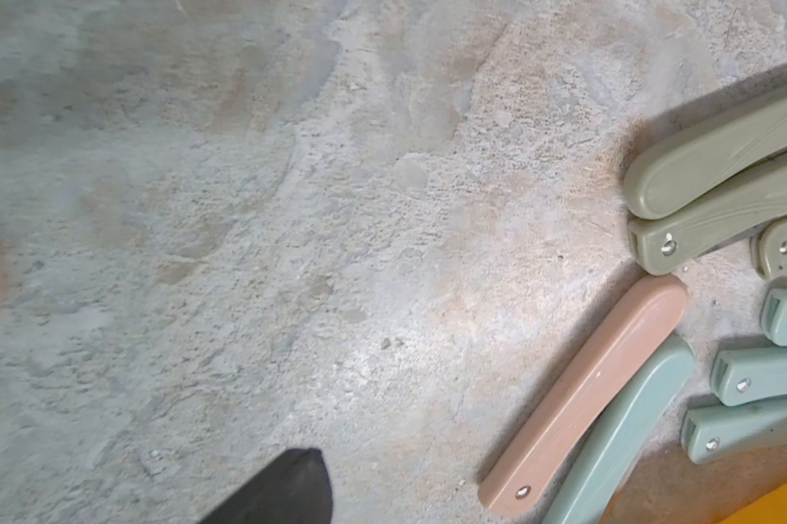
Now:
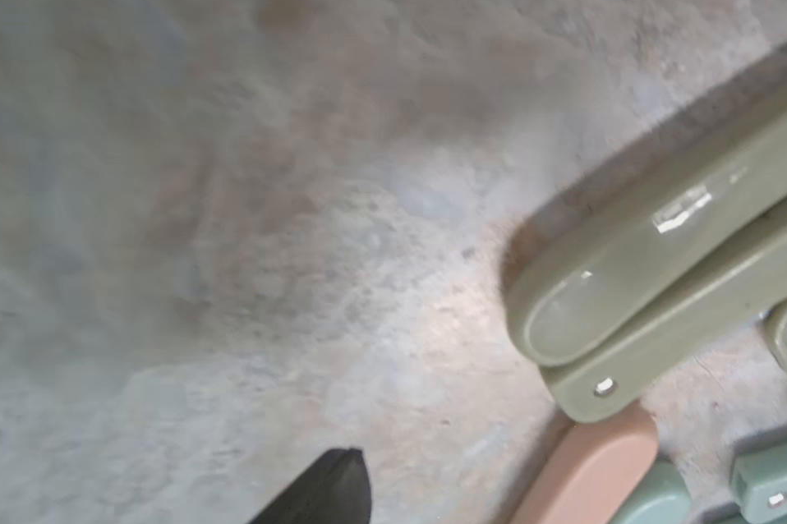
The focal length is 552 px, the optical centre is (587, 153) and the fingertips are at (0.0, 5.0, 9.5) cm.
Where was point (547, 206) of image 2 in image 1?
[659, 118]
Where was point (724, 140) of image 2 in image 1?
[758, 104]
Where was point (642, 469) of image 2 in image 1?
[666, 333]
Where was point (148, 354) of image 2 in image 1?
[420, 142]
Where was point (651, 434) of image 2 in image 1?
[683, 300]
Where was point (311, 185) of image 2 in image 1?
[548, 60]
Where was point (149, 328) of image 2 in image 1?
[429, 123]
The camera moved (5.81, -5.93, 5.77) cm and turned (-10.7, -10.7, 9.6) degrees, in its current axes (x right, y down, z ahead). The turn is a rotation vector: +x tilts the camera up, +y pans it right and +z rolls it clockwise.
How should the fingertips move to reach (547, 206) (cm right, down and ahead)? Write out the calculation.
Same point in image 1: (659, 118)
Lens distortion: small
With the camera's turn undone = (659, 118) rotated by (10.7, 10.7, -9.6) degrees = (755, -13)
Disparity in y = -13 - 206 = -219 px
Pixels from centre = -13 - 153 = -166 px
Depth = (focal length × move down - pixels from centre × move ahead) / disparity = (552 × (-5.93) - (-166) × 5.77) / (-219) = (-3273.36 - (-957.82)) / (-219) = -2315.54 / (-219) = 10.6 cm
Right of the camera = (x - centre x) × depth / focal length = (547 - 587) × 10.6 / 552 = -0.8 cm
Down from the camera = (y - centre y) × depth / focal length = (206 - 153) × 10.6 / 552 = 1.0 cm
Offset = (right, down, depth) - fingertips = (-0.8, 1.0, 10.6) - (0.0, 5.0, 9.5) = (-0.8, -4.0, 1.1) cm
Is that point where the fingertips would close? no
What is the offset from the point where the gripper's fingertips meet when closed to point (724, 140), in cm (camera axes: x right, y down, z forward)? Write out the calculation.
Same point in image 1: (758, 104)
Lens distortion: small
With the camera's turn undone = (758, 104) rotated by (10.7, 10.7, -9.6) degrees = (868, -53)
Disparity in y = -53 - 140 = -193 px
Pixels from centre = -53 - 153 = -206 px
Depth = (focal length × move down - pixels from centre × move ahead) / disparity = (552 × (-5.93) - (-206) × 5.77) / (-193) = (-3273.36 - (-1188.62)) / (-193) = -2084.74 / (-193) = 10.8 cm
Right of the camera = (x - centre x) × depth / focal length = (724 - 587) × 10.8 / 552 = 2.7 cm
Down from the camera = (y - centre y) × depth / focal length = (140 - 153) × 10.8 / 552 = -0.3 cm
Offset = (right, down, depth) - fingertips = (2.7, -0.3, 10.8) - (0.0, 5.0, 9.5) = (2.7, -5.3, 1.3) cm
Is that point where the fingertips would close? no
